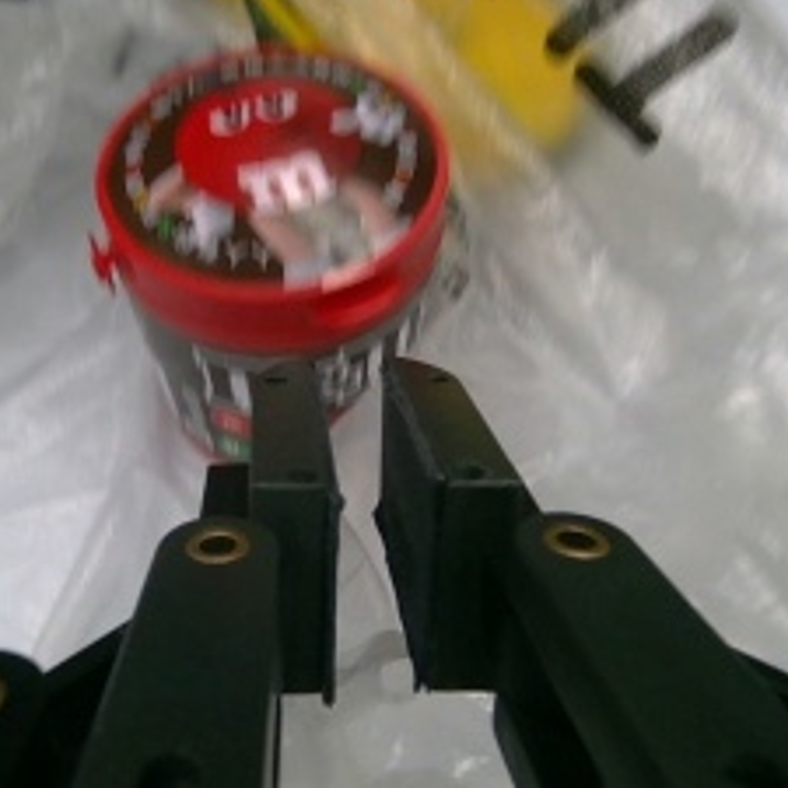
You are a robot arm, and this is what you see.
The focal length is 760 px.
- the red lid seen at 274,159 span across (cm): 6.0
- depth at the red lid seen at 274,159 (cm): 13.3
